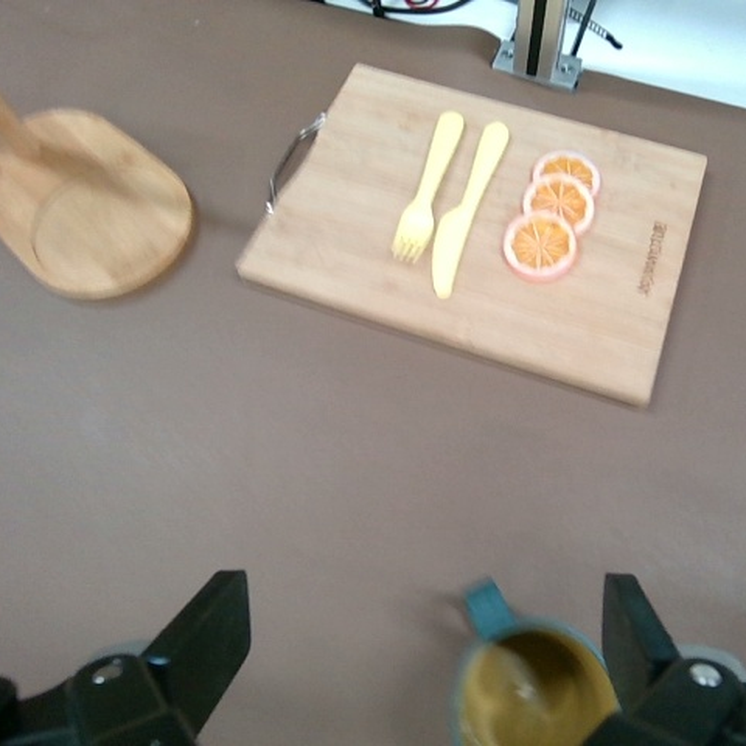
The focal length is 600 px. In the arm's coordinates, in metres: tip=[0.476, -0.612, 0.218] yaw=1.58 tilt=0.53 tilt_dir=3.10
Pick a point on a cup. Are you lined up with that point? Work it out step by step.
Cup: pixel (535, 690)
Where the gripper would land: (440, 639)
Offset right in the image ~ 0.054 m
Offset up in the image ~ -0.028 m
Image right, in the arm's axes = (cos(yaw), sin(yaw)) = (cos(1.58), sin(1.58)) = (-0.009, 1.000)
Image up, in the arm's axes = (-sin(yaw), cos(yaw)) = (-1.000, -0.009)
Move = offset right * image right + offset up * image up = 0.054 * (-0.009, 1.000) + (-0.028) * (-1.000, -0.009) = (0.028, 0.054) m
New position = tip + move = (0.476, -0.612) + (0.028, 0.054) = (0.504, -0.558) m
Length of the move = sqrt(0.028**2 + 0.054**2) = 0.061 m
Lined up (within 0.02 m)? 0.061 >= 0.02, so no
